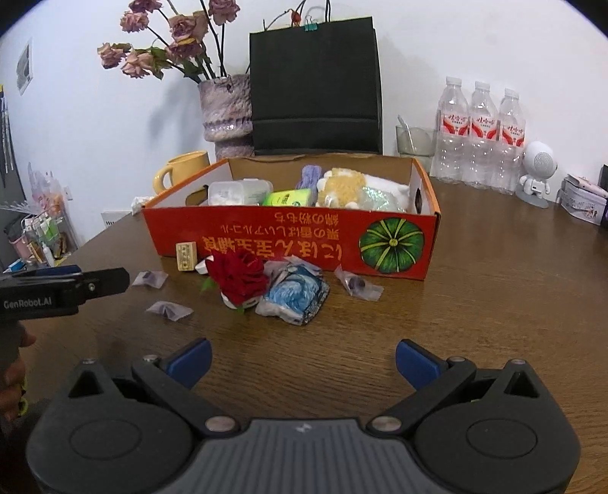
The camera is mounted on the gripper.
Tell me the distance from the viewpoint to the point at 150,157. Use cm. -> Roughly 80.5 centimeters.
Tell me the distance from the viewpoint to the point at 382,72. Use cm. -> Roughly 46.5 centimeters.
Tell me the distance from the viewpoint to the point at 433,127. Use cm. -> Roughly 49.9 centimeters.
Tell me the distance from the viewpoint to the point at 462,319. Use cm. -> Roughly 21.5 centimeters.
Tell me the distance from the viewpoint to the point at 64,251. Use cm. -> Roughly 140.3 centimeters.
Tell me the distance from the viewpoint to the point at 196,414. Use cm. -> Roughly 5.8 centimeters.
